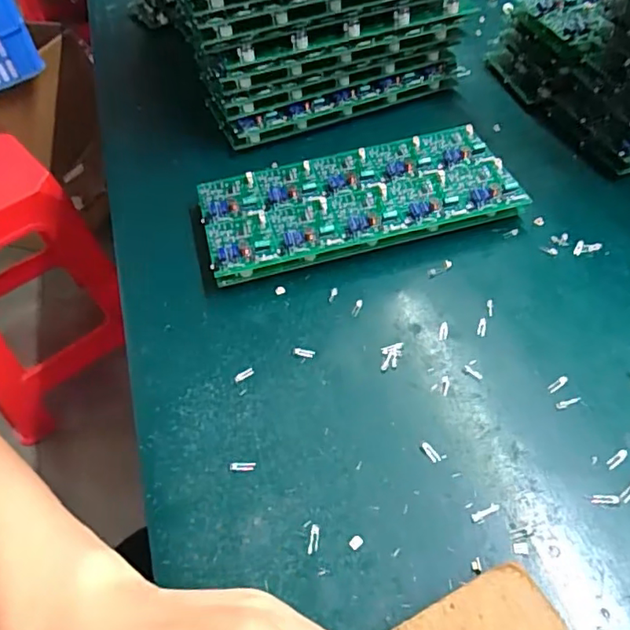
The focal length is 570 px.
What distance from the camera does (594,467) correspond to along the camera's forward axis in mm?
287

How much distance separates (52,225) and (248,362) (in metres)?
0.825

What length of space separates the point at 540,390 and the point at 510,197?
15.1 centimetres

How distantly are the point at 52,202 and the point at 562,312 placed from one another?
0.929m

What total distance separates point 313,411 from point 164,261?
18.0cm

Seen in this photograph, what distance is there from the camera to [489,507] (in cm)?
27.8

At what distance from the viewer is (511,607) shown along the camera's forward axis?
23.3 cm

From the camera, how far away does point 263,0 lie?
43.5 centimetres

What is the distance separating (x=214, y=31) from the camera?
0.446m

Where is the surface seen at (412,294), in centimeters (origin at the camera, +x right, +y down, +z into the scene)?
(6.5, -1.4, 37.7)

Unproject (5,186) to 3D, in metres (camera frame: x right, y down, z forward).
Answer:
(-0.549, -0.228, 1.009)

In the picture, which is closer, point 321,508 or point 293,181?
point 321,508

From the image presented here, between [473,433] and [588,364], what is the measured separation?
84 mm

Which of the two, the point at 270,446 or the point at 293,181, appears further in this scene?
the point at 293,181

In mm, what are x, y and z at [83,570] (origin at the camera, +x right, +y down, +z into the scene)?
(-86, 95, 211)

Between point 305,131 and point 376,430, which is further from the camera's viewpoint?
point 305,131

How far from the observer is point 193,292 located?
395 millimetres

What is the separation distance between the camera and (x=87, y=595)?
20.3cm

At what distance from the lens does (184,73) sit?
749 mm

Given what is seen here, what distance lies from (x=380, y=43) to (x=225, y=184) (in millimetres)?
190

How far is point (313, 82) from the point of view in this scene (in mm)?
499

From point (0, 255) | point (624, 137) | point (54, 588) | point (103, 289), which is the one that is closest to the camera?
point (54, 588)

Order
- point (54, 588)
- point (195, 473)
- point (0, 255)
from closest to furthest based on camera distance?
point (54, 588) → point (195, 473) → point (0, 255)
